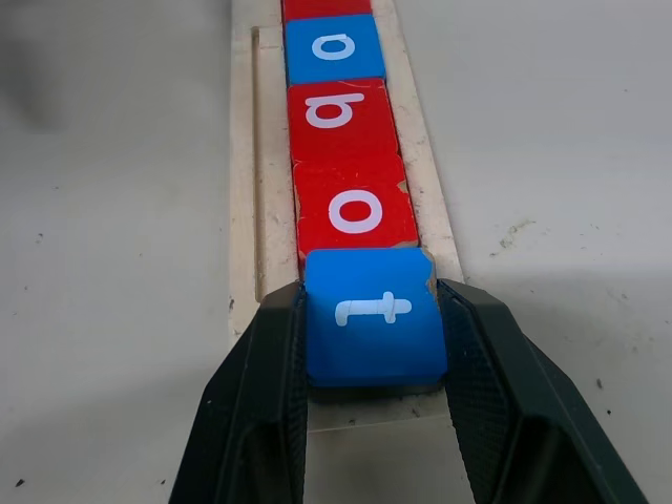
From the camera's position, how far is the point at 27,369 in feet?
0.34

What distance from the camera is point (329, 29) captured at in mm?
141

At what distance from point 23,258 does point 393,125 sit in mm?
114

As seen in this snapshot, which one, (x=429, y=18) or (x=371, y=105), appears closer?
(x=371, y=105)

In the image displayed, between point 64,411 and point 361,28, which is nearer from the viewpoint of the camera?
point 64,411

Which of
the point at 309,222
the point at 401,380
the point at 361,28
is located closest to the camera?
the point at 401,380

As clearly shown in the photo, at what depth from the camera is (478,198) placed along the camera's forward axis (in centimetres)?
12.1

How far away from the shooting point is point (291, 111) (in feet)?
0.41

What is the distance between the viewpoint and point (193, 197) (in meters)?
0.12

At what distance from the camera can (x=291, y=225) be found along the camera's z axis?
116 millimetres

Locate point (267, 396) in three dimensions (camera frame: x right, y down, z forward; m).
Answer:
(-0.009, 0.021, 0.060)

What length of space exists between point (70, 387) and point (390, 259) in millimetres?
84

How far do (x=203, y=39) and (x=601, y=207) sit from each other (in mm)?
148

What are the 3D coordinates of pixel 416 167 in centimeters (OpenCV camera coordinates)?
(2.6, -2.5, 12.4)

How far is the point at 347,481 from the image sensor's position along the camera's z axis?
0.09 m

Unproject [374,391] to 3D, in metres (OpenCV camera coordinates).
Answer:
(0.010, 0.032, 0.097)

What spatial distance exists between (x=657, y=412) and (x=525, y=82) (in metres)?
0.11

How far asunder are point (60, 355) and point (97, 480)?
3.3cm

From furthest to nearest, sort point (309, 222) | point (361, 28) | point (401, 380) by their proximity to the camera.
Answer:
point (361, 28)
point (309, 222)
point (401, 380)

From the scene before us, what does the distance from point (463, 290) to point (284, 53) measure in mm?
105

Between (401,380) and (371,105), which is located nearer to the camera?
(401,380)

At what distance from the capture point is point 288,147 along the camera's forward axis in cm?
12.6

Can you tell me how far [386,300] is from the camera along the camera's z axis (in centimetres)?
9.0
